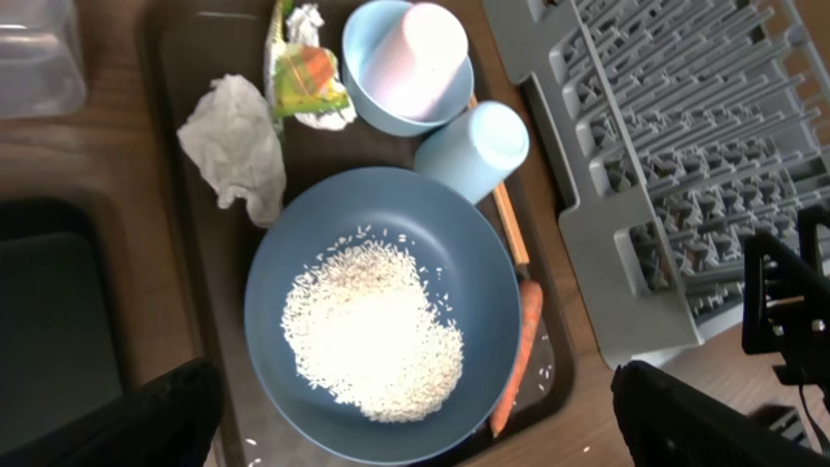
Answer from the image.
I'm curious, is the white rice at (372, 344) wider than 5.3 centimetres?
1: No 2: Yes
2
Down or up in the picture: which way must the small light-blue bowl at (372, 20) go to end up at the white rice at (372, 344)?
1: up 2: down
2
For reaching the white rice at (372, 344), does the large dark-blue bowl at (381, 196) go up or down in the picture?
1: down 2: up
1
